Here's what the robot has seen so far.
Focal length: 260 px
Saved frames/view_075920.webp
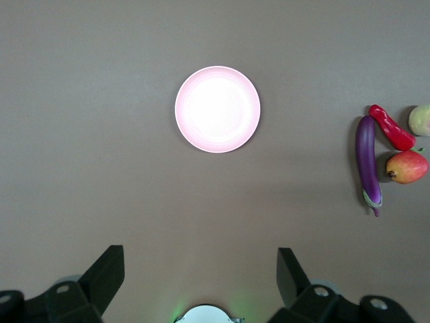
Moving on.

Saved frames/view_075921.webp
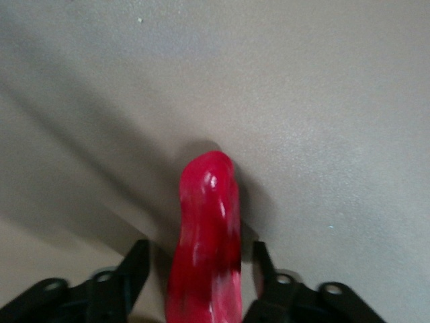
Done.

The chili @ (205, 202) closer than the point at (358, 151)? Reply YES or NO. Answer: YES
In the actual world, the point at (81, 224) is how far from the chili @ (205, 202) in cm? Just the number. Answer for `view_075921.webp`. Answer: 8
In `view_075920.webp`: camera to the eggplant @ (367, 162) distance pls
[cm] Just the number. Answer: 61
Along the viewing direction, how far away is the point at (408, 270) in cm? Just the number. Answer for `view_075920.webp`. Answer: 69
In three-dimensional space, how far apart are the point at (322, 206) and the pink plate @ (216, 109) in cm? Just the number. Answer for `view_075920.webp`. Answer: 36
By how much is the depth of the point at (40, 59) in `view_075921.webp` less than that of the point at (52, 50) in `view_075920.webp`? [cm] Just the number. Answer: 49
